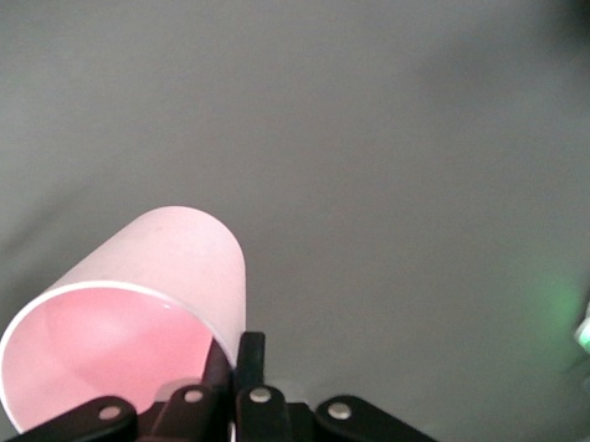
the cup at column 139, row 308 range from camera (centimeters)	20.5
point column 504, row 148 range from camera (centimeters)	61.0
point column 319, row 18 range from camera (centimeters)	52.6
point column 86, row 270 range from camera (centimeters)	14.3
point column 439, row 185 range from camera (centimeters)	62.3
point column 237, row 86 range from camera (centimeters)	54.8
